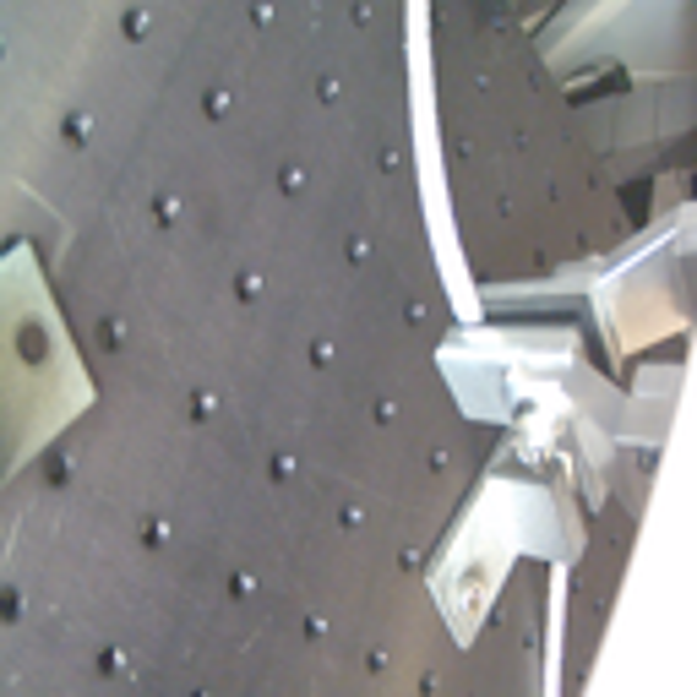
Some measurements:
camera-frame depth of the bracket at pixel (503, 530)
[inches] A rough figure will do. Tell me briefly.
About 7 inches.
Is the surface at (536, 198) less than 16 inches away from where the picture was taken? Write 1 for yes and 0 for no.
1
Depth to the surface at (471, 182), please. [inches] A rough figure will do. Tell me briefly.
Maybe 7 inches.
